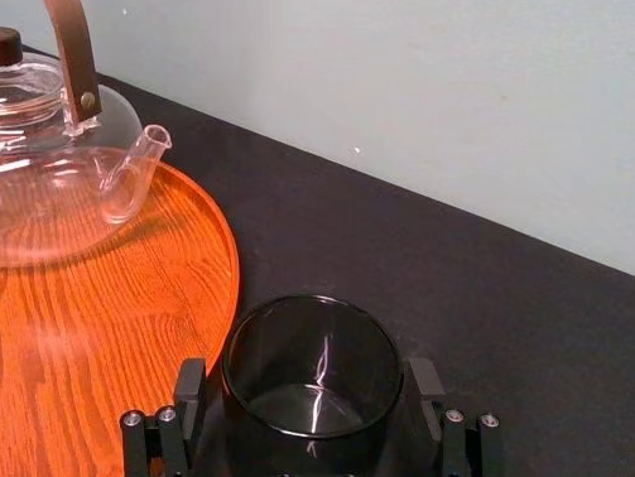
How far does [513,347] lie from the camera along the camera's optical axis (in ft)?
0.891

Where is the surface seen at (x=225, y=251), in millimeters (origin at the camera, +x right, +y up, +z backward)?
(-58, -8, -311)

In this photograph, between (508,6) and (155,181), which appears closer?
(508,6)

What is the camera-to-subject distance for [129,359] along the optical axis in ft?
0.789

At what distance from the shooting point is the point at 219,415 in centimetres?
22.3

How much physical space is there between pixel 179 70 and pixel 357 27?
0.212 m

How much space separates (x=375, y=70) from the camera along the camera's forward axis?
37.7cm

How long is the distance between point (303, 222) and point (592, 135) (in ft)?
0.633

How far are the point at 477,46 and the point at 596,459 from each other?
24.8 cm

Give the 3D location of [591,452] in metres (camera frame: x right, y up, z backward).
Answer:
(0.120, -0.094, -0.226)

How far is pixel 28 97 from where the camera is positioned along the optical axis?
261 mm

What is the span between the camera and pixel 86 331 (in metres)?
0.252

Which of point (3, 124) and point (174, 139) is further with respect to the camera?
point (174, 139)

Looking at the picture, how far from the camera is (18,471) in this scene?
193 mm

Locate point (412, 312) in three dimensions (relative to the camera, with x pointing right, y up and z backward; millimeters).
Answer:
(53, -42, -287)

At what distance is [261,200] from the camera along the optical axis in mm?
370

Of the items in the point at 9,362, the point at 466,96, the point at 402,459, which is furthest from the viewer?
the point at 466,96

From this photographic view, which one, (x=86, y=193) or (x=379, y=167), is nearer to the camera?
(x=86, y=193)

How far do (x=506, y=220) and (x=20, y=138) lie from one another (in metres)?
0.323

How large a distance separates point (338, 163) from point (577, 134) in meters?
0.186

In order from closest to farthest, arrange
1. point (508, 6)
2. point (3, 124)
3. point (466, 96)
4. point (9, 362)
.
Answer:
point (9, 362) → point (3, 124) → point (508, 6) → point (466, 96)

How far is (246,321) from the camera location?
0.197 meters
